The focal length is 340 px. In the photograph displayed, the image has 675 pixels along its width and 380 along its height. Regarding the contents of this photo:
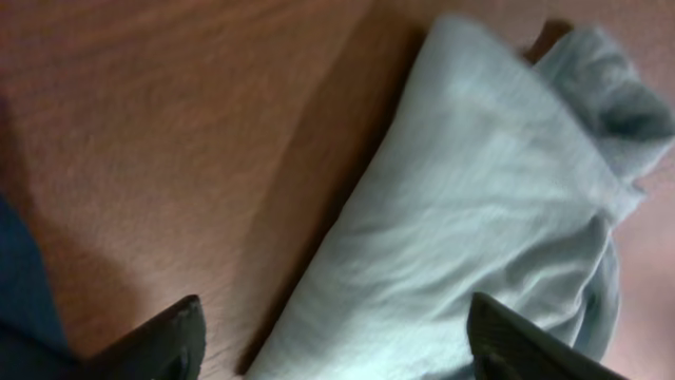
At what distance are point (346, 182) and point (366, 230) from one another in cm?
3.5

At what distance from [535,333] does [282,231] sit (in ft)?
0.429

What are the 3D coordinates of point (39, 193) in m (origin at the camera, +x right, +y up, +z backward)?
(-0.129, -0.001, -0.146)

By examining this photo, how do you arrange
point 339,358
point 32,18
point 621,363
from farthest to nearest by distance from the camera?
1. point 621,363
2. point 339,358
3. point 32,18

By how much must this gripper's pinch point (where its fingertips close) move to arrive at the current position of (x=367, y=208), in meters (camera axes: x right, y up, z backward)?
(0.014, 0.026, -0.058)

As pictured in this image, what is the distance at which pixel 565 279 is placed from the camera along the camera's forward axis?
17.8 cm

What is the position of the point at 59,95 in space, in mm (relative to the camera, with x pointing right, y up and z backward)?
(-111, 38, -135)

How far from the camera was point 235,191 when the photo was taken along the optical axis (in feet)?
0.545

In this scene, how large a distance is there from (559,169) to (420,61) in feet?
0.275

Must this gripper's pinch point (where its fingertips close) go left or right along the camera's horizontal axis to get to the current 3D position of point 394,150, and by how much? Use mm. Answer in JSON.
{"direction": "right", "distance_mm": 25}

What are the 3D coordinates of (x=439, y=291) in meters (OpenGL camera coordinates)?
(0.048, -0.048, -0.163)

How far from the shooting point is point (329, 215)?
7.21 inches

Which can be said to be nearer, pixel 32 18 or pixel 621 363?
pixel 32 18

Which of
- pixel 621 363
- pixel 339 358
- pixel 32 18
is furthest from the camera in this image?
pixel 621 363

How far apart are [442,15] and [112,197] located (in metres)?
0.173

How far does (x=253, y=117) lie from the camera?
0.511 feet

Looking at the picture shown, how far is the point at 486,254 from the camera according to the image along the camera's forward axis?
0.165 m

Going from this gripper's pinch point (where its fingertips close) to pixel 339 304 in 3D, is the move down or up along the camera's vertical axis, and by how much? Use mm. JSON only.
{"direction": "down", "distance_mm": 19}

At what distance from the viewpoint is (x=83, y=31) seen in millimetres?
130

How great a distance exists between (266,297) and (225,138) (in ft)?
0.300

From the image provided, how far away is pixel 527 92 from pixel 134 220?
18.6 centimetres

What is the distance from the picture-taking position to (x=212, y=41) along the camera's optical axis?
5.55 inches

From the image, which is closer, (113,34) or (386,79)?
(113,34)

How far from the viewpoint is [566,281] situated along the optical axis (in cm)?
17.8

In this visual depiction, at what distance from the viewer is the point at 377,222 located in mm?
150

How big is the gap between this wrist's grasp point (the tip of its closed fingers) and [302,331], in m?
0.087

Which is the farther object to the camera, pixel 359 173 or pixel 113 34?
pixel 359 173
